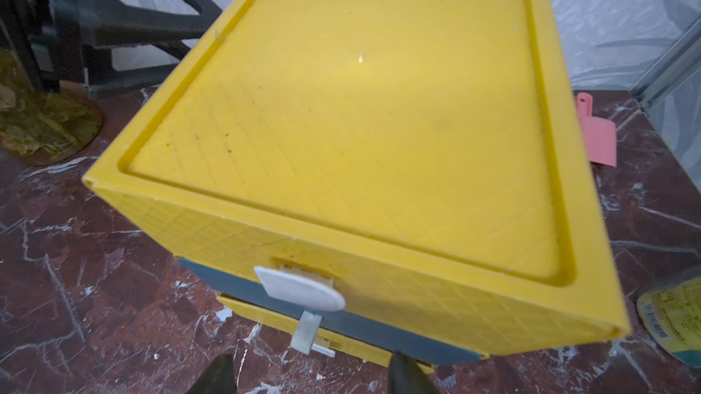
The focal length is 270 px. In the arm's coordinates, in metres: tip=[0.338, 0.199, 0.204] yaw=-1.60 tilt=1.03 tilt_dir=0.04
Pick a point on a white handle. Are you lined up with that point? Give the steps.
White handle: pixel (299, 289)
Going straight down, the gripper lands at: (332, 385)
Error right in the picture ≈ -0.006 m
Error up in the picture ≈ 0.026 m
Picture right, in the arm's axes = (cos(yaw), sin(yaw)) = (cos(-1.60), sin(-1.60)) = (-0.029, -1.000)
Picture up, in the arm's axes = (-sin(yaw), cos(yaw)) = (1.000, -0.029)
Move = error right * picture right + error up * picture up = -0.006 * (-0.029, -1.000) + 0.026 * (1.000, -0.029) = (0.026, 0.005) m
Goal = tip + move = (0.338, 0.199) + (0.026, 0.005) = (0.364, 0.204) m
Distance to move = sqrt(0.026^2 + 0.005^2) = 0.026 m
Lined up (within 0.02 m)? 0.026 >= 0.02, so no
